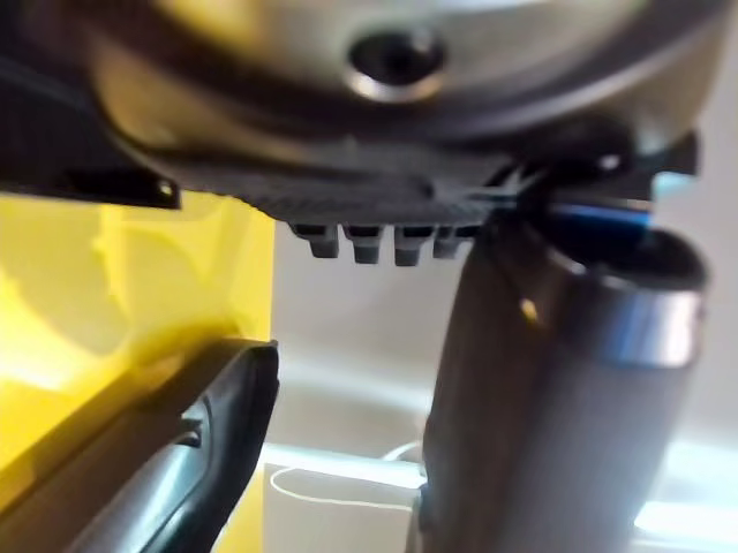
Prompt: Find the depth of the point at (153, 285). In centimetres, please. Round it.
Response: Somewhere near 7 centimetres.

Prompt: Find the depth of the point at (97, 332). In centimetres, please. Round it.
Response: The camera is 6 centimetres from the point at (97, 332).

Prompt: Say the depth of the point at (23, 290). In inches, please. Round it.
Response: Roughly 2 inches from the viewpoint.

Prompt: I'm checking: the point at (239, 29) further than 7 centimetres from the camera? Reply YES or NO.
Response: NO

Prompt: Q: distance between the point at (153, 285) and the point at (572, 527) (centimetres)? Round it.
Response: Somewhere around 8 centimetres.

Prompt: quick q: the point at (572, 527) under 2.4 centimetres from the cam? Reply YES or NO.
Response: NO

